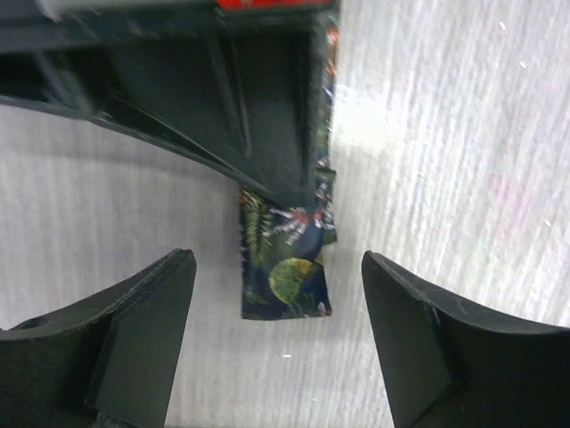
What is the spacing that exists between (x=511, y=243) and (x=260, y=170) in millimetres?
132

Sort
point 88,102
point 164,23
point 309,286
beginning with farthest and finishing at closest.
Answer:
1. point 309,286
2. point 88,102
3. point 164,23

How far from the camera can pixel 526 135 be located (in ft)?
0.505

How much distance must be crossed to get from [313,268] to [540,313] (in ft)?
0.450

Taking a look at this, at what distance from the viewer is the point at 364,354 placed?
18.2 cm

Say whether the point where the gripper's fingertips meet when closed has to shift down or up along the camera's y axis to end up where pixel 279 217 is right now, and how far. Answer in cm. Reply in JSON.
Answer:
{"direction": "up", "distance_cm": 1.8}

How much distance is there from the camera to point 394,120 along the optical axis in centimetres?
14.8

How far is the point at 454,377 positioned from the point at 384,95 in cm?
11.2

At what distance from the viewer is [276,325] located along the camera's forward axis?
0.570ft

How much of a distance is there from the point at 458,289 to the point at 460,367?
118mm

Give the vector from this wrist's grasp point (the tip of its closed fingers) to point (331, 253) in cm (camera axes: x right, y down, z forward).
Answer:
(2.5, -0.1, 1.5)

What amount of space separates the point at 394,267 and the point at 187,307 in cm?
8.1

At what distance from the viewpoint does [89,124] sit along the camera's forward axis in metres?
0.141

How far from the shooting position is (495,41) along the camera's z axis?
142mm

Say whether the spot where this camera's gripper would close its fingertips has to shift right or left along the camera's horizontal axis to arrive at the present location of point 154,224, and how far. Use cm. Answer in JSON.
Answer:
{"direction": "left", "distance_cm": 5.5}

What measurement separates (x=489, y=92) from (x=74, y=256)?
19.6 cm

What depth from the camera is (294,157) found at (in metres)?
0.114

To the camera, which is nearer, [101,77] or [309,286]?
[101,77]

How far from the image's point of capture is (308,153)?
0.113 m

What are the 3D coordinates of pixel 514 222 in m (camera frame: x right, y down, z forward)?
(0.109, 0.003, 0.166)

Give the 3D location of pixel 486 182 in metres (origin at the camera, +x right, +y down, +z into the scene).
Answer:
(0.092, -0.015, 0.159)

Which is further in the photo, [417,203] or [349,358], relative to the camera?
[349,358]

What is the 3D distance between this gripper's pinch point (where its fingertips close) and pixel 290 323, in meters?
0.043

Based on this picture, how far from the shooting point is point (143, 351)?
9.6 cm

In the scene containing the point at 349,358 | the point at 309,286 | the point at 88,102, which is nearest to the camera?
the point at 88,102

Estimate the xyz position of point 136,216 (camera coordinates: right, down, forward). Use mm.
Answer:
(-66, 0, 153)

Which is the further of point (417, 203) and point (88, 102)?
point (417, 203)
